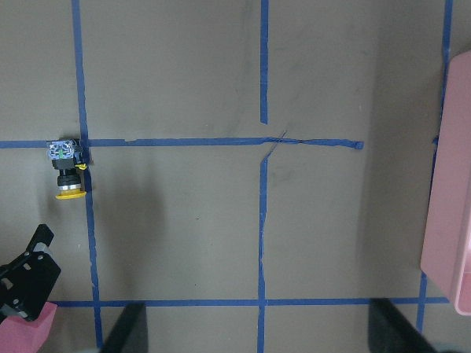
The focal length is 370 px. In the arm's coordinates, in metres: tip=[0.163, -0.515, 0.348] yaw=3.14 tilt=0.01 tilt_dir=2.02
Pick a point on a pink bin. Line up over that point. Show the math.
Pink bin: at (449, 262)
Spot straight below the gripper: (237, 190)
Error right in the picture ≈ 0.256 m
Error up in the picture ≈ -0.087 m
Picture right, in the arm's axes = (cos(yaw), sin(yaw)) = (cos(3.14), sin(3.14)) = (-1.000, 0.002)
Picture up, in the arm's axes = (-sin(yaw), cos(yaw)) = (-0.002, -1.000)
Move = error right × picture right + error up × picture up = 0.256 × (-1.000, 0.002) + (-0.087) × (-0.002, -1.000) = (-0.256, 0.088) m
Target = tip + move = (0.163, -0.515) + (-0.256, 0.088) = (-0.093, -0.427) m
Distance to move = √((-0.256)² + 0.088²) = 0.271 m
Lined up before the move (within 0.02 m)? 0.271 ≥ 0.02, so no
